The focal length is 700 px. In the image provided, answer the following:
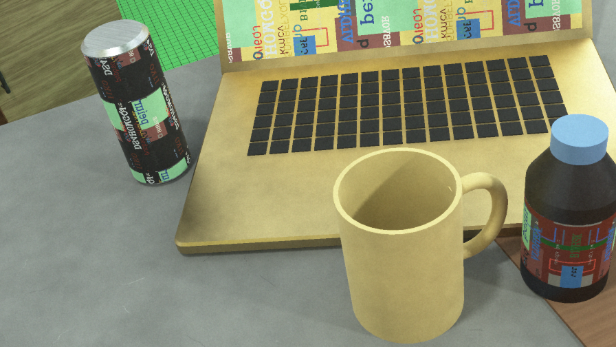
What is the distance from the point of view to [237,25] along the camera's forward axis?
689 millimetres

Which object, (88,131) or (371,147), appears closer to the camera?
(371,147)

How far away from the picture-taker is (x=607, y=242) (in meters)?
0.416

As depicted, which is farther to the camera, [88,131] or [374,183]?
[88,131]

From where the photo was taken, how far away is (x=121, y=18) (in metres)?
1.969

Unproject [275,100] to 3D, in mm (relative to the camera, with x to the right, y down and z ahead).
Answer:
(-30, -67, 648)

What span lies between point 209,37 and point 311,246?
7.809ft

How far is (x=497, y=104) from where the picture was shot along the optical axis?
1.939 feet

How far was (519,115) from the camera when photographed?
1.893 ft

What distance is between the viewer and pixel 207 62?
0.750 meters

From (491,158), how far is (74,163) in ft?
1.219

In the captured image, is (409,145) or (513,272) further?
(409,145)

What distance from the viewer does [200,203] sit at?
555 mm

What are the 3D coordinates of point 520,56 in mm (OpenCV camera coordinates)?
(194, -106, 641)

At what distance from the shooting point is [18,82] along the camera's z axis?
183.2 cm

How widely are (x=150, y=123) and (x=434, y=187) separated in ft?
0.795

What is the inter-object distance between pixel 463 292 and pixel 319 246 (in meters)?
0.116
